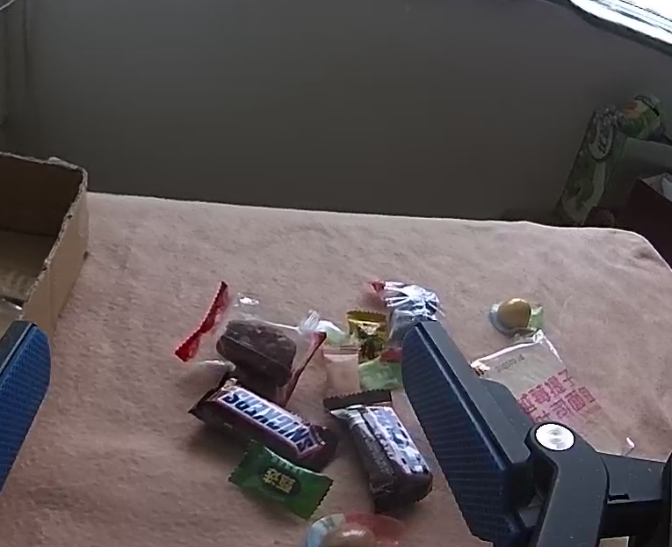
Camera-wise, the spot at 379,229 or the spot at 69,379, which is closer?
=> The spot at 69,379
Looking at this photo, is the spot at 32,244 farther from the camera than the spot at 411,355? (Y/N)
=> Y
The spot at 366,134 — depth (centimeters)?
=> 91.2 cm
Depth to the spot at 420,470, please. Report lengths in centimeters.
=> 27.0 cm
Is the spot at 168,500 at less than 20 cm from the camera? (Y/N)
=> N
how far the spot at 366,134 from the spot at 420,470
Report lengths in centimeters.
=> 72.6 cm
